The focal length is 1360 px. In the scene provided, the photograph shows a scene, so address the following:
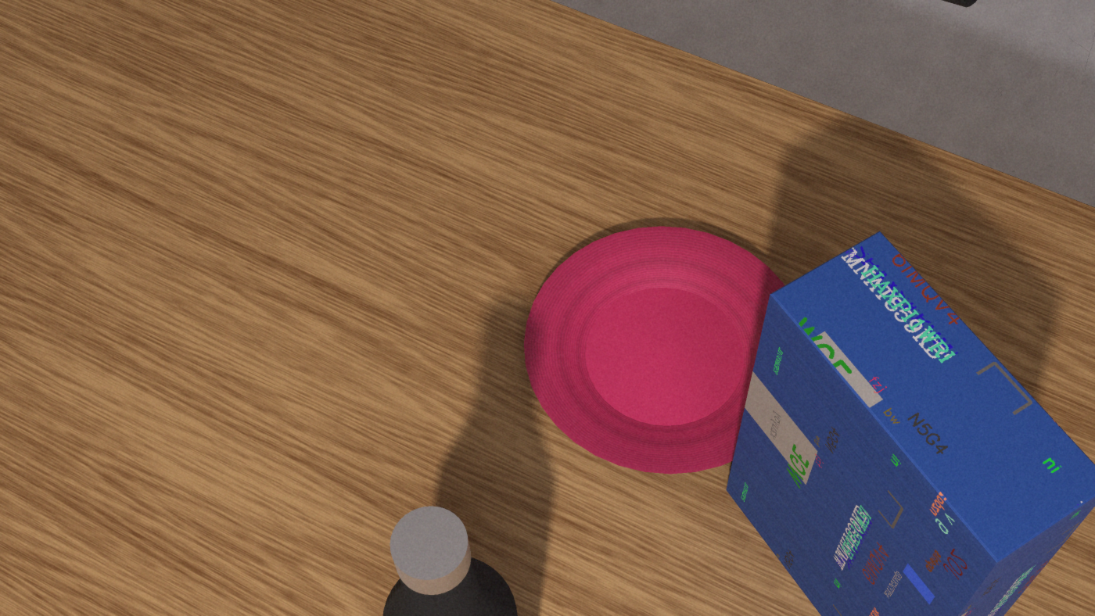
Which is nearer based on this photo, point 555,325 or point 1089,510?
point 1089,510

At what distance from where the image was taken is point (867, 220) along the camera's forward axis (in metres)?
0.871

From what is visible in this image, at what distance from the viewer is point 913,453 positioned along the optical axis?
1.808ft

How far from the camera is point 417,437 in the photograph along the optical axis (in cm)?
80.0

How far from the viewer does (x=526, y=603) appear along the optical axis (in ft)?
2.449

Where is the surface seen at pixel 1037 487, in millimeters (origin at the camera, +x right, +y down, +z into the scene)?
(196, 72, 542)

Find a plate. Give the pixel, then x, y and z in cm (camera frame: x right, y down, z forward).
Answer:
[650, 346], at (6.2, 2.3, 82.3)

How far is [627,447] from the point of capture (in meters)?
0.778

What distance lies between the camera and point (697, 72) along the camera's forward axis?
0.938m

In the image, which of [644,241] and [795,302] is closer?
[795,302]

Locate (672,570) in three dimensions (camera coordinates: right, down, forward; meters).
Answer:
(0.069, 0.146, 0.754)

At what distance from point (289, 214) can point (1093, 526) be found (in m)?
0.523

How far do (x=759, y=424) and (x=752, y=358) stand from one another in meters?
0.139

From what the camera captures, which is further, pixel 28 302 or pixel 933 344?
pixel 28 302

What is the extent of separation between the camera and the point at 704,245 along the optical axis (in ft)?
2.773

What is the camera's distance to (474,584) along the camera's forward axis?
0.552 metres

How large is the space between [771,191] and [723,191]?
3.1 centimetres

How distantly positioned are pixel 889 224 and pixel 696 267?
0.132 metres
